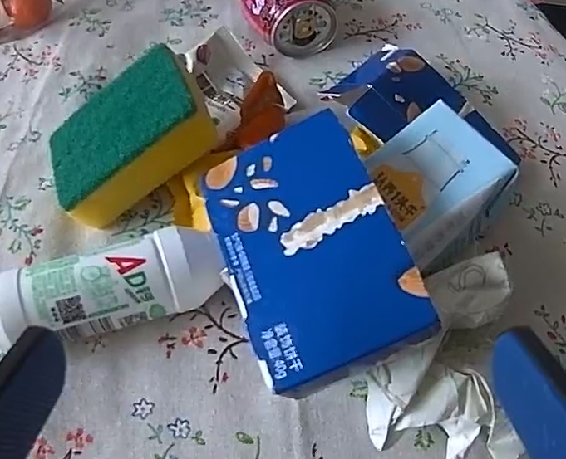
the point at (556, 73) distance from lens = 327 millimetres.
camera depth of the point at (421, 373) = 168 millimetres.
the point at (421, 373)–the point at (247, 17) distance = 270 millimetres.
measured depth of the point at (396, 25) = 358 millimetres.
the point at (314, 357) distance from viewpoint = 154 millimetres.
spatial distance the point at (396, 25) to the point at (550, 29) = 141 millimetres.
